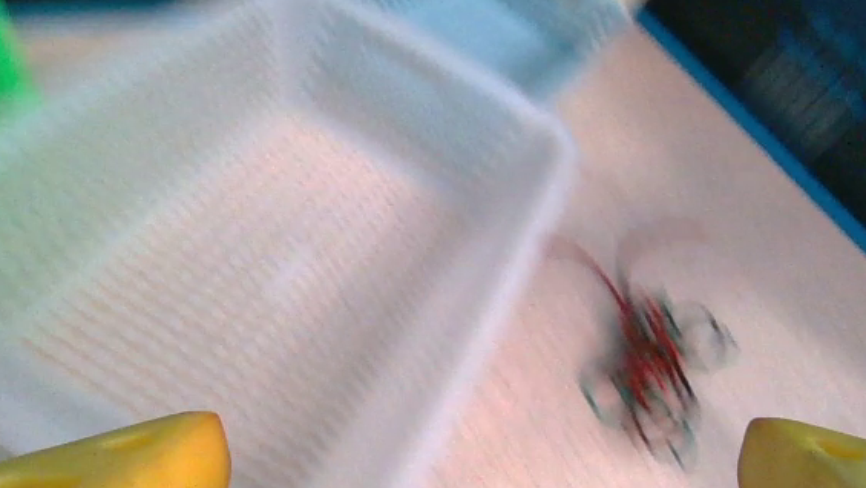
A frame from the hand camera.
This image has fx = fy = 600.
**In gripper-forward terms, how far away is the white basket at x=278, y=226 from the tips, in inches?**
12.2

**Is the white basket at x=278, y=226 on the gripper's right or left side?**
left

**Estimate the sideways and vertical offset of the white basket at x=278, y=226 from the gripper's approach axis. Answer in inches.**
left: 5.7, then down: 4.6

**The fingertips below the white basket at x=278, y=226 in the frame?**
yes

